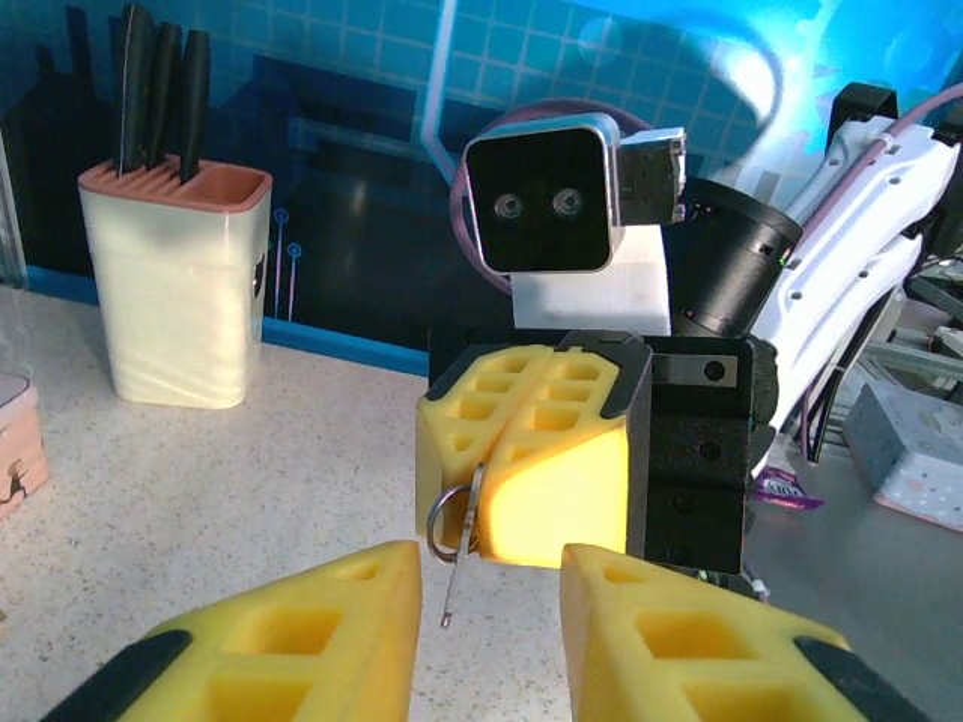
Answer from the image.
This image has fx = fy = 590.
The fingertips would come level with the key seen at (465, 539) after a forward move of 14 millimeters.
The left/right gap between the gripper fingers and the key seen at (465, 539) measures 4 millimeters to the left.
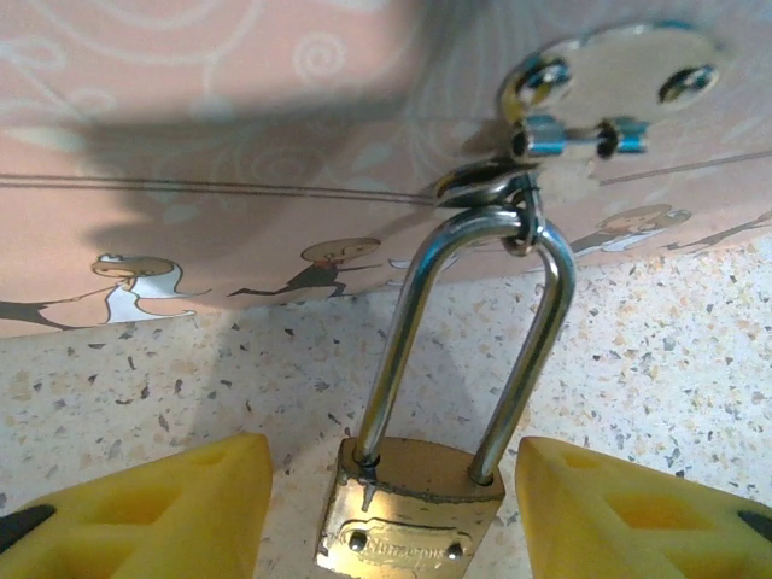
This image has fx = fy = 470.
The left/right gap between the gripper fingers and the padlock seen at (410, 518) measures 3 millimeters to the right.
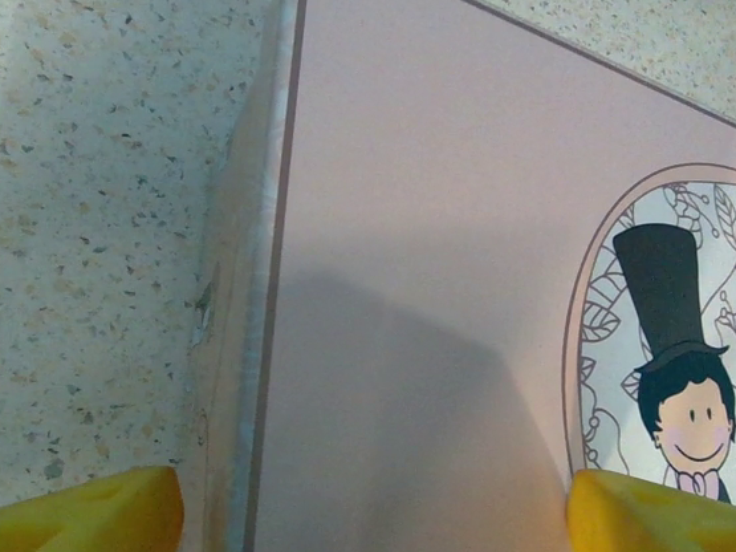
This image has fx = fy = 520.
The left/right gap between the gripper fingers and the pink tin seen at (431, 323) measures 10 millimeters to the right.
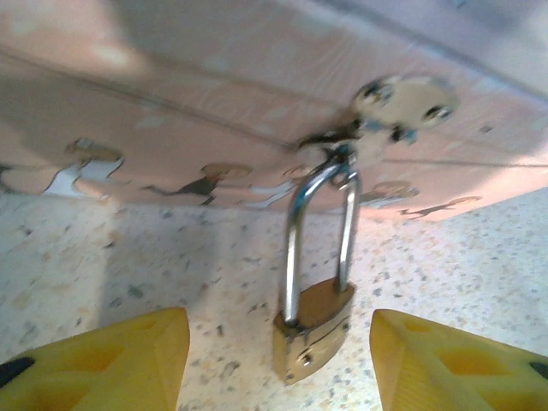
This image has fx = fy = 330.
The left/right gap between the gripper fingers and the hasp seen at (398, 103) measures 23 millimeters to the right.
